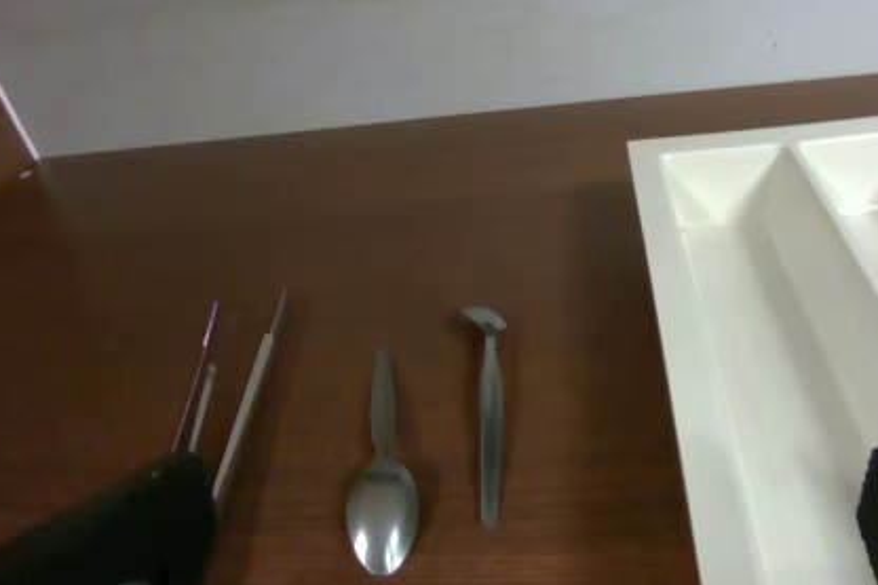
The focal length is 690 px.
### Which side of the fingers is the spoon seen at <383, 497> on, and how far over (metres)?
Should be 0.06 metres to the left.

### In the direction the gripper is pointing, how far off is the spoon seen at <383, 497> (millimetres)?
I'd say 124 millimetres.

